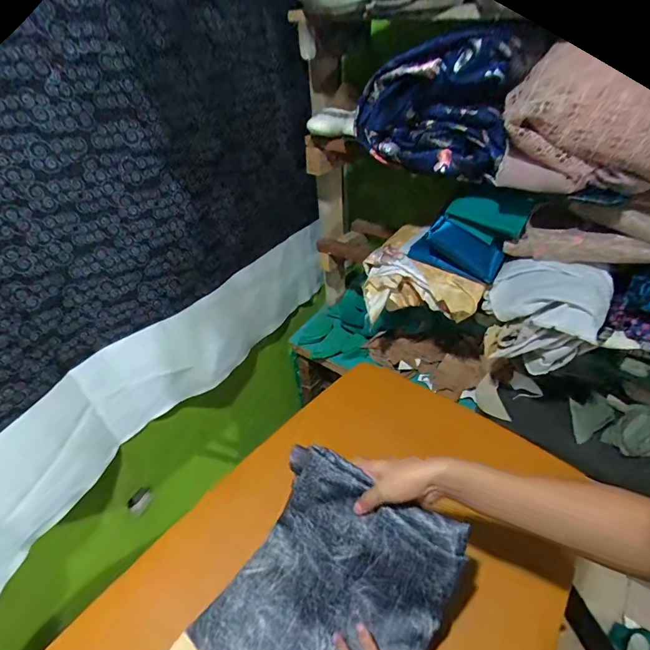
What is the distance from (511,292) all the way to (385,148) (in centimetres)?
33.7

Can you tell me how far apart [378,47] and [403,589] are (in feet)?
3.094

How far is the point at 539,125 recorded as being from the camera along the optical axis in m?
0.530

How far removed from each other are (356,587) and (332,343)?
0.647 meters

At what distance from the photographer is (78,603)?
874 millimetres

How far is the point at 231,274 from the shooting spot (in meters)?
0.856

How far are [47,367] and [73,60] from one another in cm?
44.8

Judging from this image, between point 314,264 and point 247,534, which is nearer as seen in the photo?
point 247,534

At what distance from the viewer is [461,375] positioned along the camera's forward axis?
3.042 ft

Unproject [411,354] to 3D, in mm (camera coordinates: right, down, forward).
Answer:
(222, 76, 990)

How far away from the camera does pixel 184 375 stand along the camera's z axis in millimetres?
893

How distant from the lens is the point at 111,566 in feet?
3.062

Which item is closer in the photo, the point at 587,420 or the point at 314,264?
the point at 587,420

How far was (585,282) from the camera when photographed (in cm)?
61.6

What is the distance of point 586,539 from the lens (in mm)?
360

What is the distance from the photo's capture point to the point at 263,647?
461 mm

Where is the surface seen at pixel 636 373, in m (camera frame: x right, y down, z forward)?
(0.741, 0.115, 0.916)

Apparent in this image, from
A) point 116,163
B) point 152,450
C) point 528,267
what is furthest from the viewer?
point 152,450

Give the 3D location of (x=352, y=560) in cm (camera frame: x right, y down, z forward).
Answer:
(3.2, 27.5, 45.0)

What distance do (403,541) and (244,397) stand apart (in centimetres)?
78.7

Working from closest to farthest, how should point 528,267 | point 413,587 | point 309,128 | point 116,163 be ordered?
point 413,587 → point 116,163 → point 528,267 → point 309,128

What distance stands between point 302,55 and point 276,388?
0.858 metres

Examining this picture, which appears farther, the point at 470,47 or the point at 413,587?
the point at 470,47
